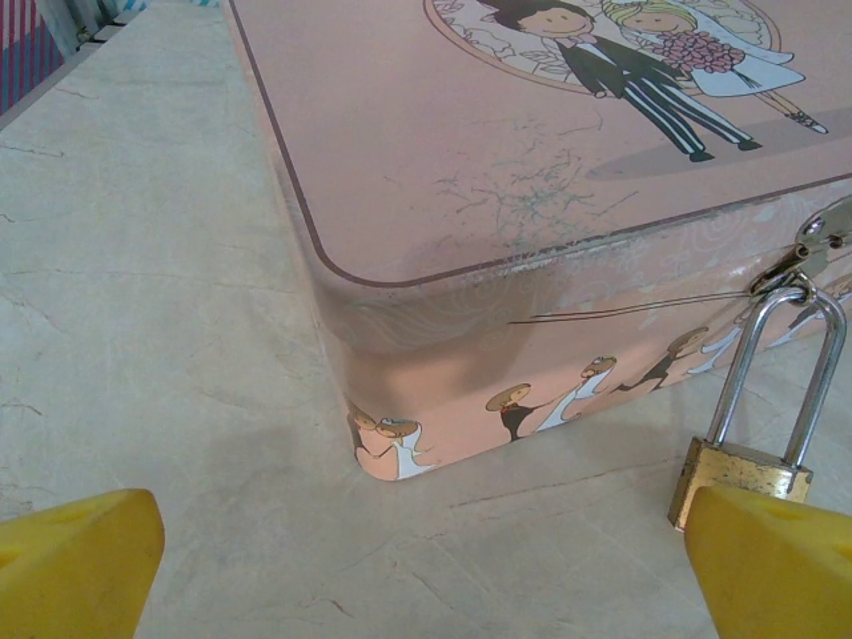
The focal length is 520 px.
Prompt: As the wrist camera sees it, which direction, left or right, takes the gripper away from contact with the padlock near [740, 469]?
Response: Left

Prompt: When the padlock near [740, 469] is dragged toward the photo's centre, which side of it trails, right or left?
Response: Right

